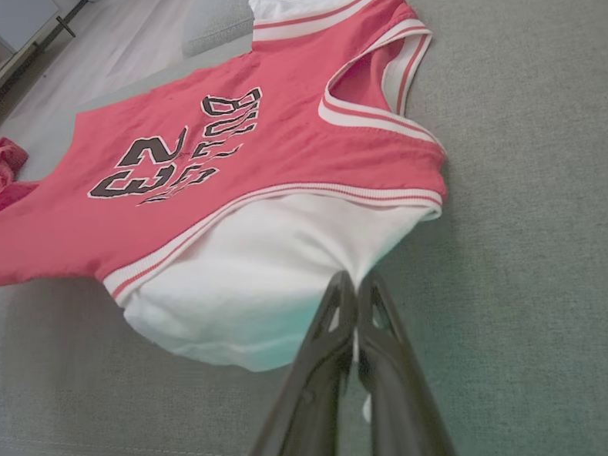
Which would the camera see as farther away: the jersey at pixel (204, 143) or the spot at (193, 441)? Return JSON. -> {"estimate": "jersey at pixel (204, 143)"}
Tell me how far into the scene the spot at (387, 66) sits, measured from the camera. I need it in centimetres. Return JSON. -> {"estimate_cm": 29.1}
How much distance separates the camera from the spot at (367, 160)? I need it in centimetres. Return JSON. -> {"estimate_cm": 20.3}
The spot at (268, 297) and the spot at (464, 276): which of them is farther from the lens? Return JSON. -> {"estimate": "spot at (464, 276)"}
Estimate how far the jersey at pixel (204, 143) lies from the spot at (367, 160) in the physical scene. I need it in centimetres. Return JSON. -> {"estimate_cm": 18.3}
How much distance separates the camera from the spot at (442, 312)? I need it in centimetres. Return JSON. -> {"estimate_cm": 19.0}
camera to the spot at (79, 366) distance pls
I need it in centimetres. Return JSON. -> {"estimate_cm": 29.5}
